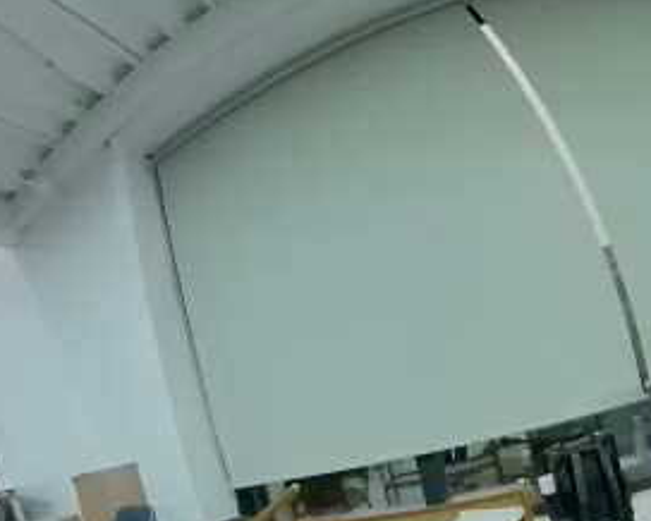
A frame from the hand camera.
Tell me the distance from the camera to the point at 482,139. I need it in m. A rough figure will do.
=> 1.5
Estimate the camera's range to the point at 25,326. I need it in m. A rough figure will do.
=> 2.0
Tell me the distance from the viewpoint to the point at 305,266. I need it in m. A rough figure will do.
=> 1.6
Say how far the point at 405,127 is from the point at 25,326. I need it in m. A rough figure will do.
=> 2.6
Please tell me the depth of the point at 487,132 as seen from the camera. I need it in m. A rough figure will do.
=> 1.5
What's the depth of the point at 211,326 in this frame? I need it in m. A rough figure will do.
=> 1.7
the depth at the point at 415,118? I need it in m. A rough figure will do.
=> 1.6
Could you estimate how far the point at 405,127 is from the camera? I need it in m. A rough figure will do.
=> 1.6
